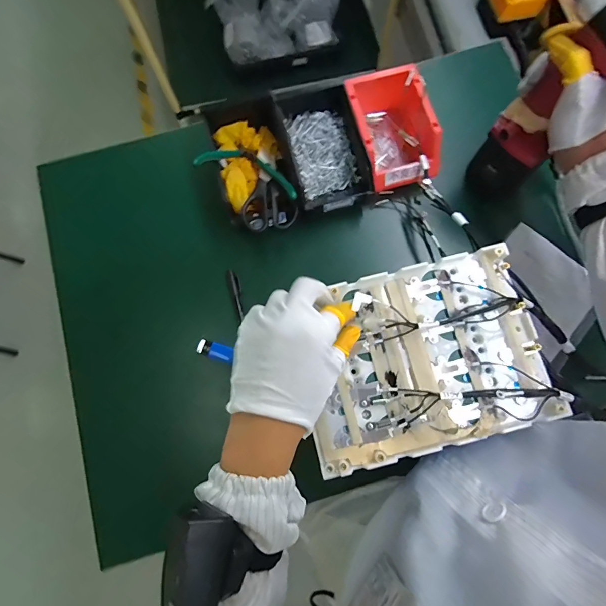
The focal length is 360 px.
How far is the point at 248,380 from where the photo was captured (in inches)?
10.77

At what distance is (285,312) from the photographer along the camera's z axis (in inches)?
11.14

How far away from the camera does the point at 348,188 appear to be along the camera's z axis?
540 mm

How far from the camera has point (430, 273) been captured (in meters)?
0.369

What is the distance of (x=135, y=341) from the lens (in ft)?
1.910

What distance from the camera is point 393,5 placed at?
1.284m

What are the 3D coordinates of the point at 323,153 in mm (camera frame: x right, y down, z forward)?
(31, -225, 544)

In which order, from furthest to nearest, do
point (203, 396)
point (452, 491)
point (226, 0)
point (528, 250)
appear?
point (226, 0)
point (203, 396)
point (528, 250)
point (452, 491)

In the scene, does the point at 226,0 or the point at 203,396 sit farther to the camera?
the point at 226,0

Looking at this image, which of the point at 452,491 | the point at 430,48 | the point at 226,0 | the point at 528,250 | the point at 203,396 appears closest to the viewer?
the point at 452,491

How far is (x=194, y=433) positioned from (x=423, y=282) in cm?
42.8

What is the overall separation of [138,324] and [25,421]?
94.0 centimetres

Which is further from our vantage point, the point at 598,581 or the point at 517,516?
the point at 517,516

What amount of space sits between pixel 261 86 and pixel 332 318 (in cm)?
146.0

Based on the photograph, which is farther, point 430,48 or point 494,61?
point 430,48

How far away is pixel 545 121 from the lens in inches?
16.89

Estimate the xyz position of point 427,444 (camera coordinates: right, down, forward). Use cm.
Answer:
(11.5, 13.1, 32.3)

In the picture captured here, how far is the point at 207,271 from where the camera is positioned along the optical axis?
67.8 cm

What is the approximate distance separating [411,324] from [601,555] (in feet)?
0.691

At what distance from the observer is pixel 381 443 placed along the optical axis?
12.94 inches

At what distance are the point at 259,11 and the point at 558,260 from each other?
1395 mm

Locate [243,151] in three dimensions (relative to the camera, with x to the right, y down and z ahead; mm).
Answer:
(-88, -222, 534)

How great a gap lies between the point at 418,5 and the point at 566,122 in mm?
1095
